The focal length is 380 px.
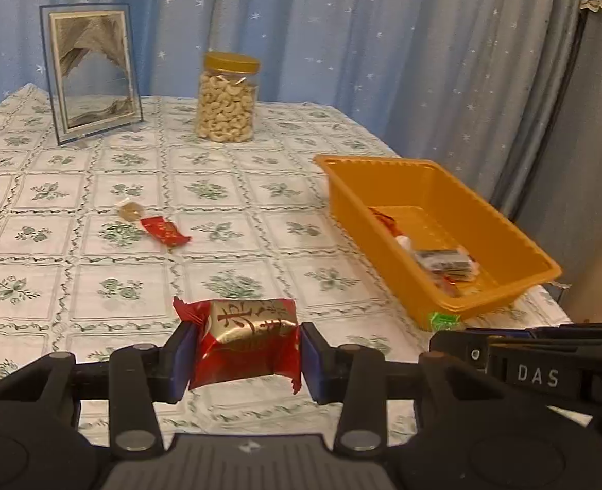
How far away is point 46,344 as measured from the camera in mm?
237

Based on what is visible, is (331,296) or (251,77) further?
(251,77)

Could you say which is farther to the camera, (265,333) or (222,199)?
(222,199)

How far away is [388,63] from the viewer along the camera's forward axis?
1.005 metres

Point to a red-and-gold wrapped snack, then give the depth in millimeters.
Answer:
[247, 342], 138 millimeters

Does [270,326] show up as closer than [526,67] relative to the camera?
Yes

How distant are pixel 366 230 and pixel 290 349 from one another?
0.268 metres

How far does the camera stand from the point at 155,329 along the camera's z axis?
0.923ft

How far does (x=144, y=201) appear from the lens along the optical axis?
420 mm

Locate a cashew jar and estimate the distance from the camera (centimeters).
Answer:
[227,97], 56.7 centimeters

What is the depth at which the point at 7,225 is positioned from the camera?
32.6cm

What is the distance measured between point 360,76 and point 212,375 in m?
1.039

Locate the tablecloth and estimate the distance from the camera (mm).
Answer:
(16, 281), 274 mm

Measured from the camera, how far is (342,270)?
39.9 centimetres

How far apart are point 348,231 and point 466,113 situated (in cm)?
105.2

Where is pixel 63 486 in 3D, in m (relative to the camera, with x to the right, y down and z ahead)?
(-0.034, 0.037, 0.041)

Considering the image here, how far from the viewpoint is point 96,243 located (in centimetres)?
34.4

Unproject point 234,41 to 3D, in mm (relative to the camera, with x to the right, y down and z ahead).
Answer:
(-142, -472, 797)

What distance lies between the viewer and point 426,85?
997mm

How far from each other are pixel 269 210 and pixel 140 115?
0.323 meters
